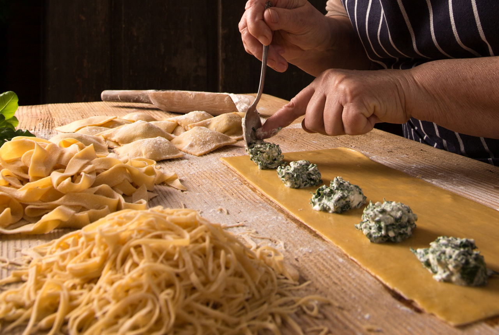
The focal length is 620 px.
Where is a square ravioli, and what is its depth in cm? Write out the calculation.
Pixel: (201, 141)
Edge pixels: (171, 142), (235, 139)
Size in the image = sqrt((235 - 171)^2 + (142 - 139)^2) = 64 px
Physical size: about 8.6 cm
Distance from the camera = focal length * physical size / size in the image = 620 * 8.6 / 64 = 83.3 cm
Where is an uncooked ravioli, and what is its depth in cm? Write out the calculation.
Pixel: (135, 133)
Edge pixels: (99, 135), (172, 136)
Size in the image = sqrt((172 - 99)^2 + (136 - 135)^2) = 73 px
Physical size: about 9.9 cm
Distance from the camera = focal length * physical size / size in the image = 620 * 9.9 / 73 = 84.1 cm
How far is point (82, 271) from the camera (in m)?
0.519
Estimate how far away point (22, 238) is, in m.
0.600
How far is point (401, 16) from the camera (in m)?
0.792
